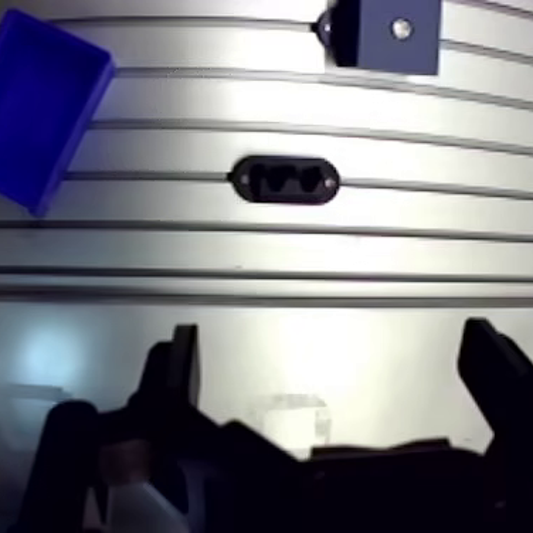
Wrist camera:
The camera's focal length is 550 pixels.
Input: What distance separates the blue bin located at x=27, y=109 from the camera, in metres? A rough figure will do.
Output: Roughly 0.48 m from the viewpoint.
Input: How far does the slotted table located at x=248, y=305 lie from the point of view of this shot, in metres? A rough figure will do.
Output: It's about 0.56 m away.
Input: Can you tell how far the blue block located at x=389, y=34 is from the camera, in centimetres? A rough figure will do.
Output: Maybe 41 cm.
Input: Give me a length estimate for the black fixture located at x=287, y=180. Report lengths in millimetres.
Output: About 110 mm, I think.
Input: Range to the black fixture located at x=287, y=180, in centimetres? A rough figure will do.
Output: Roughly 51 cm.
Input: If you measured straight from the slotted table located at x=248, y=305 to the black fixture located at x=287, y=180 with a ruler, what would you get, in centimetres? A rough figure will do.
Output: Roughly 13 cm in a straight line.
